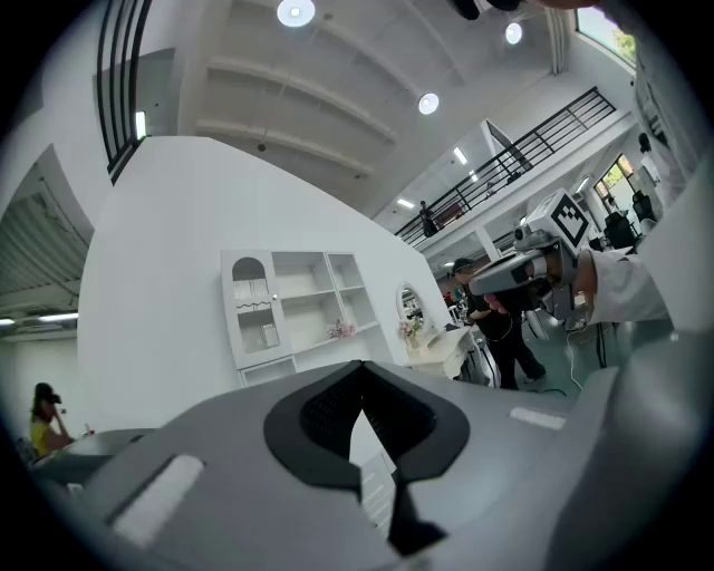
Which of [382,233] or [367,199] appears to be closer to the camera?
[382,233]

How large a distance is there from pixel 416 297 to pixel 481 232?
9.414 ft

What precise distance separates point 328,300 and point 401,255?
1499 mm

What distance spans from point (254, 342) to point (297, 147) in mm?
4672

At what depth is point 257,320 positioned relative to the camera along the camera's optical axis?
2.545ft

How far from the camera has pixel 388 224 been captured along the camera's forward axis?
581.2cm

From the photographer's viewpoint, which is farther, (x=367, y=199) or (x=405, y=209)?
(x=405, y=209)

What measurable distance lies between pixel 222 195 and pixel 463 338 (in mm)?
2722

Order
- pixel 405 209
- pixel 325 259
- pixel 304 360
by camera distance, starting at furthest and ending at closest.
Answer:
pixel 405 209 > pixel 325 259 > pixel 304 360

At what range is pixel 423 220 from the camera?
460.4cm

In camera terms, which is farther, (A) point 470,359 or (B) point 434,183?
(B) point 434,183

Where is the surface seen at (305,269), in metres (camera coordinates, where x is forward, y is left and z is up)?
(1.332, 0.441, 0.121)

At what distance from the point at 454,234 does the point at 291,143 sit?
4696 mm

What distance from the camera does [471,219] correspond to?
11.541 ft

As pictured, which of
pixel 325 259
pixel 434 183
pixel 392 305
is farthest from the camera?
pixel 434 183

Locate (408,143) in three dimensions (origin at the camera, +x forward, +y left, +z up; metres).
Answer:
(4.017, -1.464, 4.175)

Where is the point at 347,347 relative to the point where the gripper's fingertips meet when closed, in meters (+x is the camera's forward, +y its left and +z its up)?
(1.177, 0.101, -0.450)

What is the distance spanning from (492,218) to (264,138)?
5446 mm

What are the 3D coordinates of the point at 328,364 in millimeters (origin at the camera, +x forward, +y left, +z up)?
(1138, 222, -578)

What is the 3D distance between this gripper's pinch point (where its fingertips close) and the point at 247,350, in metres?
0.85

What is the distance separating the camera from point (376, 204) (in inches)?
208.21

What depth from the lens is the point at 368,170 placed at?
4.70m

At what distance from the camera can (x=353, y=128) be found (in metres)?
3.54

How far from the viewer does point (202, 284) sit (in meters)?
0.82

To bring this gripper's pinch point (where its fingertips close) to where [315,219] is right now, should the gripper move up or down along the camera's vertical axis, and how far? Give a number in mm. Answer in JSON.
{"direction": "up", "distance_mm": 715}

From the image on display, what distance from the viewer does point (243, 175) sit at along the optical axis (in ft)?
4.18

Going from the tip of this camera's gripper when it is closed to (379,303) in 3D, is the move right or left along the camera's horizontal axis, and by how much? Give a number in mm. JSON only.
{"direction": "right", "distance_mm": 202}
